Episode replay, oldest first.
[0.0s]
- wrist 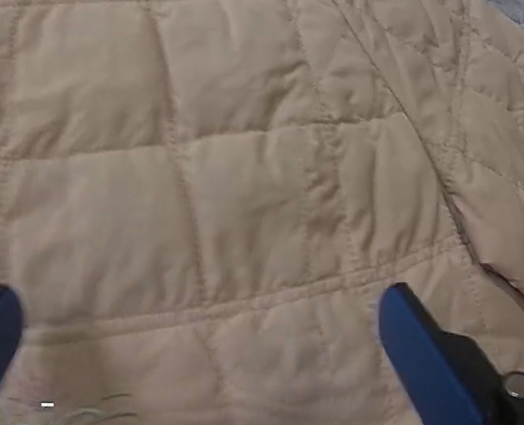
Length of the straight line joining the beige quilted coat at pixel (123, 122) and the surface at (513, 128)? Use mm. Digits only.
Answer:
206
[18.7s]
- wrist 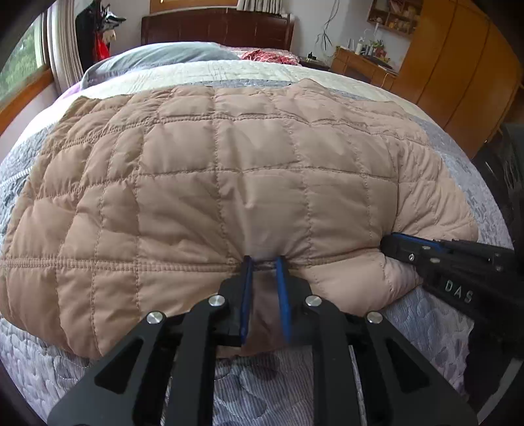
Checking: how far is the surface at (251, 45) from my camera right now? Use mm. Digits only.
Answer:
1809
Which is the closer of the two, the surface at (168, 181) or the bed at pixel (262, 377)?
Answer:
bed at pixel (262, 377)
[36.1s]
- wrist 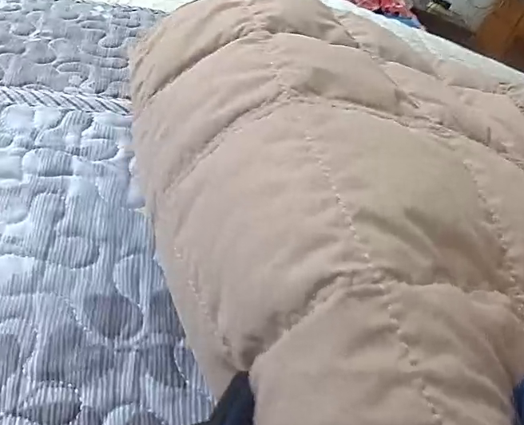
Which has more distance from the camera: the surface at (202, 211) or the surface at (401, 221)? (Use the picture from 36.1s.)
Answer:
surface at (202, 211)
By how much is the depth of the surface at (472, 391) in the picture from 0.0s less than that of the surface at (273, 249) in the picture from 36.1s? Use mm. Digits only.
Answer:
42
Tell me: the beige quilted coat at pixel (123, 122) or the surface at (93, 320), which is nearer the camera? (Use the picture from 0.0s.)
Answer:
surface at (93, 320)
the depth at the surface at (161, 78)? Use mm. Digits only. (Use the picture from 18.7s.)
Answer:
320
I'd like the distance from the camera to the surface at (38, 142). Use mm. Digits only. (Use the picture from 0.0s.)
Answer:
143
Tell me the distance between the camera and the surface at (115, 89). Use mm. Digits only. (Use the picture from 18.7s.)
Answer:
295
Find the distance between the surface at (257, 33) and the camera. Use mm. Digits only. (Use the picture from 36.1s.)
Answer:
185
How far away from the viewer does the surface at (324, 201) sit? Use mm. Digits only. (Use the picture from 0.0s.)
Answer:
172
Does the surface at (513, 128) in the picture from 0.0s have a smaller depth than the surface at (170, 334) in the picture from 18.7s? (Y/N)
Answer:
N
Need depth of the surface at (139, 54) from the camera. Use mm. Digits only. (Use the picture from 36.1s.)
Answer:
228
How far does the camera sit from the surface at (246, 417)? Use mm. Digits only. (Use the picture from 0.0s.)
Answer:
137
